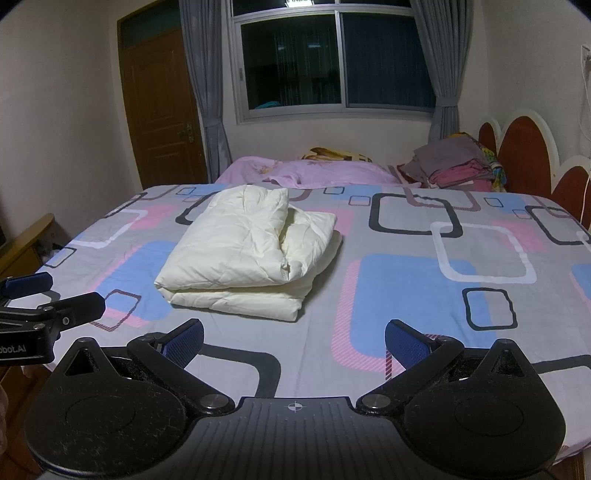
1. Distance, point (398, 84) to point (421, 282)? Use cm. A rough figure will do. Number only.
199
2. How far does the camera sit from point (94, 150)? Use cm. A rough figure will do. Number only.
195
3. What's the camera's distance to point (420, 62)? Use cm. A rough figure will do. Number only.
163
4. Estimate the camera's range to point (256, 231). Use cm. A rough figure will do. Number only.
47
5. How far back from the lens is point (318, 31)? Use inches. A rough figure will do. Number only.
65
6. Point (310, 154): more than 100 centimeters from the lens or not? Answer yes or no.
yes
